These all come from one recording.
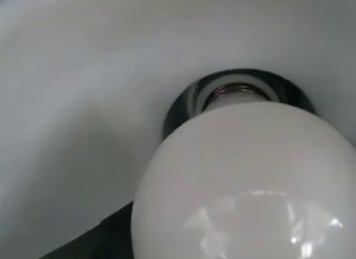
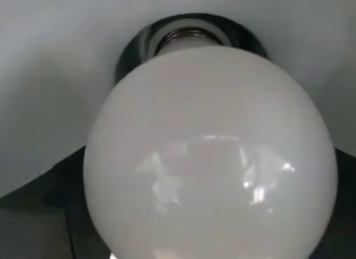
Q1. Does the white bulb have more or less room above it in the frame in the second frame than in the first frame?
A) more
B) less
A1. B) less

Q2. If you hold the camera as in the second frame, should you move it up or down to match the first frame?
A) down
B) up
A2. B) up

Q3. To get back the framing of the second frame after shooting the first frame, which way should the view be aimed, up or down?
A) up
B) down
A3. B) down

